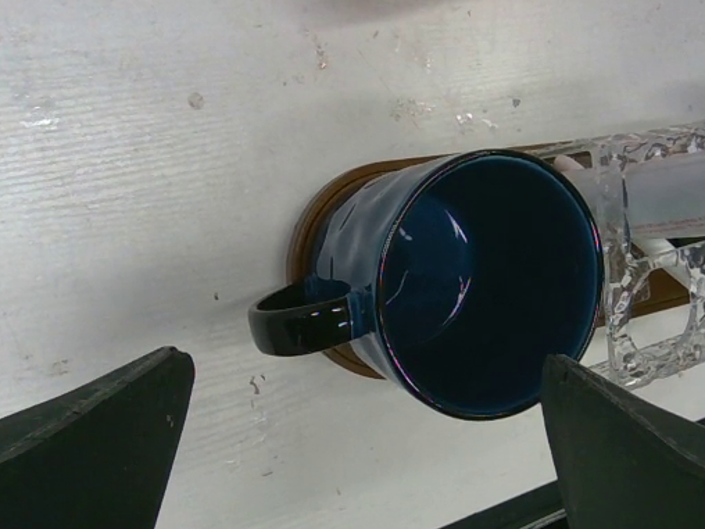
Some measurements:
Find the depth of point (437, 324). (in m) 0.275 m
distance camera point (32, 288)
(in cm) 25.0 cm
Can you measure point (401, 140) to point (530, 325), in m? 0.121 m
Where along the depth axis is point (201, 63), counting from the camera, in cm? 26.8 cm
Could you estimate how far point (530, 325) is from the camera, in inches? 9.1 in
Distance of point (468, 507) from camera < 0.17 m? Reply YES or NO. NO
